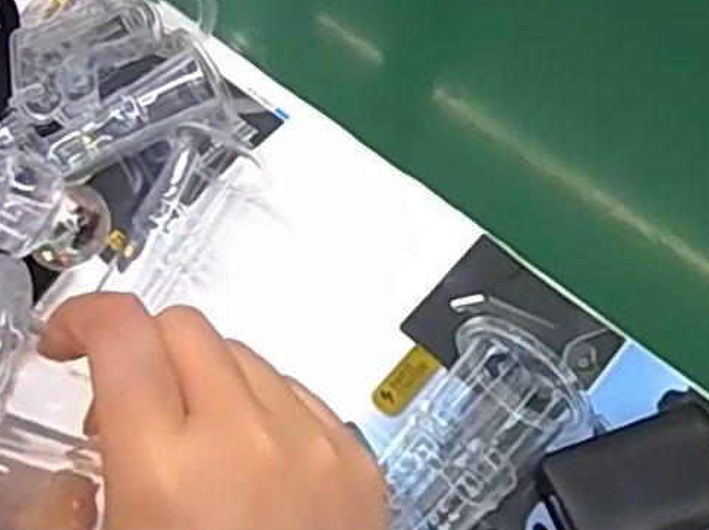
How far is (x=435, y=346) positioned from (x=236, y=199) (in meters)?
0.137

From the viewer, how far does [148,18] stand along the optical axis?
545mm

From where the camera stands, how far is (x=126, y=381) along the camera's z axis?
0.715ft

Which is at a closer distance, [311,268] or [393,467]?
[393,467]

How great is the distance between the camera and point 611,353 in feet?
1.709

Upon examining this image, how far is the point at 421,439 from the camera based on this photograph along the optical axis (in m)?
0.450

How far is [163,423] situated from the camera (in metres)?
0.217

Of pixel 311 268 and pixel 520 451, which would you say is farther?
pixel 311 268

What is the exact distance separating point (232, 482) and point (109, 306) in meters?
0.050

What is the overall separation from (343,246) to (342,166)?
0.055 meters

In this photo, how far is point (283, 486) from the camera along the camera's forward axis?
0.741 feet

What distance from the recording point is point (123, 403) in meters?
0.216

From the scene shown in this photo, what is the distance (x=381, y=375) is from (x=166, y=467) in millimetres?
296

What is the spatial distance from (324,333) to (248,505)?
293mm

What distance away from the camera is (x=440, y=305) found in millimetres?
521

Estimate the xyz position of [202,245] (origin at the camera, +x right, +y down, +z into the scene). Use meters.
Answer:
(-0.084, -0.011, 0.513)

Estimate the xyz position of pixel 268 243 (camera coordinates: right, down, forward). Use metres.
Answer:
(-0.049, -0.012, 0.531)

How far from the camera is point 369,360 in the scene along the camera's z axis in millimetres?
505

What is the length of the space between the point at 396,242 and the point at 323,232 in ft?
0.138

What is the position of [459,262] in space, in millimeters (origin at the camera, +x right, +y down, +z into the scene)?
(57, -2, 535)
